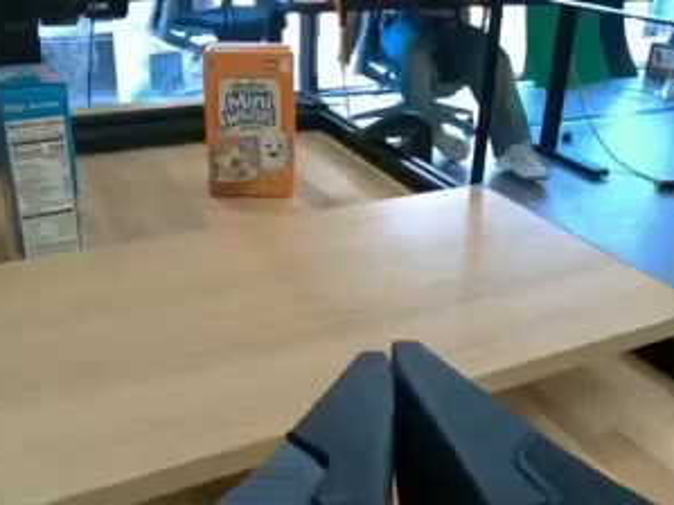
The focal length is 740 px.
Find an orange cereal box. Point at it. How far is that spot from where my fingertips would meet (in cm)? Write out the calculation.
Where the fingertips would meet: pixel (395, 370), depth ≈ 10.9 cm
Orange cereal box: pixel (249, 66), depth ≈ 58.3 cm
Ahead = object depth - fingertip depth = 58.3 - 10.9 = 47.4 cm
Right of the fingertips ≈ -7.0 cm
Down from the fingertips ≈ -16.0 cm
Total distance = √(ahead² + right² + down²) = √(47.4² + (-7.0)² + (-16.0)²) = 50.5 cm
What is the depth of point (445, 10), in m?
2.666
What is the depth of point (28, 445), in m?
0.274
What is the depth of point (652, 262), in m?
2.551
